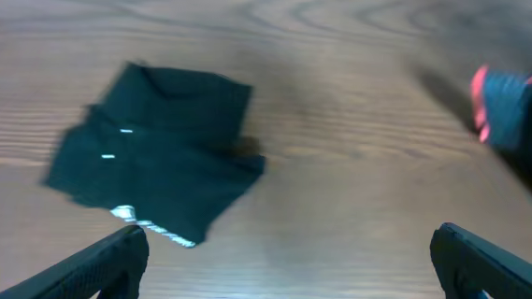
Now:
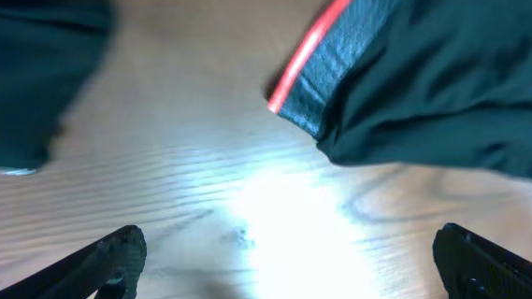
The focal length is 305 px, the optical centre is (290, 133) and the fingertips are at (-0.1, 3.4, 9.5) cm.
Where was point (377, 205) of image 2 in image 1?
out of view
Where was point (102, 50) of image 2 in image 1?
[252, 182]
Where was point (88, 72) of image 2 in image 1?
[241, 192]
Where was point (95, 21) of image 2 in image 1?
[256, 166]
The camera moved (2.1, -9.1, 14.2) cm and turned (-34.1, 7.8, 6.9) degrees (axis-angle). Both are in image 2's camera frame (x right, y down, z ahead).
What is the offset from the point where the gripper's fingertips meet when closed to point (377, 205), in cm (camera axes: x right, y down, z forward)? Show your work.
In image 1: out of view, so can't triangulate
Depth ~ 31.0 cm
Right of the camera = (x - centre x) * depth / focal length = (377 - 290) * 31.0 / 305 = 8.8 cm
Down from the camera = (y - centre y) * depth / focal length = (205 - 133) * 31.0 / 305 = 7.3 cm
From the fingertips = (right, down, depth) - fingertips = (8.8, 7.3, 31.0) - (-0.1, 3.4, 9.5) = (8.9, 3.9, 21.5) cm
Between the fingers? no
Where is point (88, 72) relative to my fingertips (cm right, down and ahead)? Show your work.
In image 1: (241, 192)
Lens distortion: small
With the camera's turn undone = (241, 192) rotated by (34.1, -7.8, -6.9) degrees = (188, 11)
Disparity in x = 188 - 88 = 100 px
Pixels from centre = 188 - 290 = -102 px
Depth = (focal length * move right - pixels from centre * move ahead) / disparity = (305 * 2.1 - (-102) * 14.2) / 100 = (640.5 - (-1448.4)) / 100 = 2088.9 / 100 = 20.9 cm
Right of the camera ~ -14.1 cm
Down from the camera ~ -4.2 cm
From the fingertips = (right, down, depth) - fingertips = (-14.1, -4.2, 20.9) - (-0.1, 3.4, 9.5) = (-14.0, -7.6, 11.4) cm
Between the fingers? no
